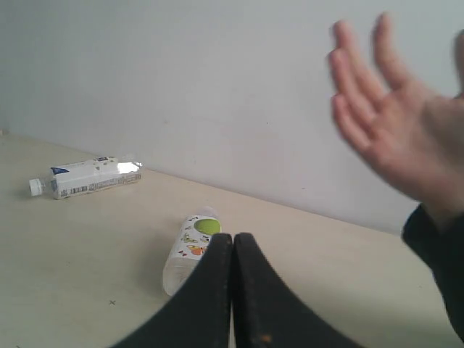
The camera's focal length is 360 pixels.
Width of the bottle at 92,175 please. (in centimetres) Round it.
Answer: 6
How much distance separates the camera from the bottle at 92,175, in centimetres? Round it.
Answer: 69
